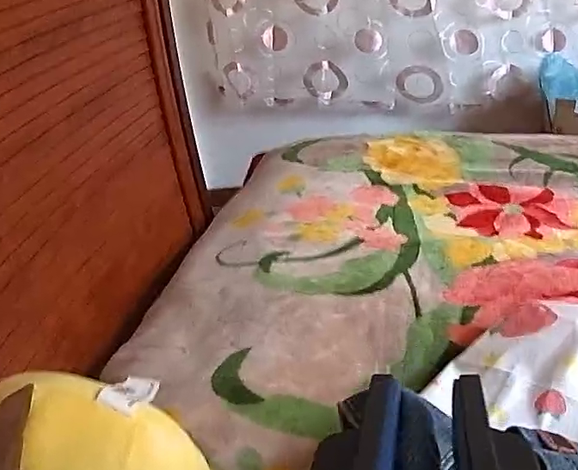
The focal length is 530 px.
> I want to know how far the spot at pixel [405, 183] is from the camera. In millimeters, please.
About 964 mm from the camera.
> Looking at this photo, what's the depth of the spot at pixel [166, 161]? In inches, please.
The spot at pixel [166, 161] sits about 36.4 in away.
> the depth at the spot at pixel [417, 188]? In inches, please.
37.4 in, roughly.
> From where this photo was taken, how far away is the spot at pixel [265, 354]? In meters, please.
It's roughly 0.583 m from the lens.
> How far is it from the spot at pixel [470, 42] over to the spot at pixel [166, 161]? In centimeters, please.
About 111.5 cm apart.
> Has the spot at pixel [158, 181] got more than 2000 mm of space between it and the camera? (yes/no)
no
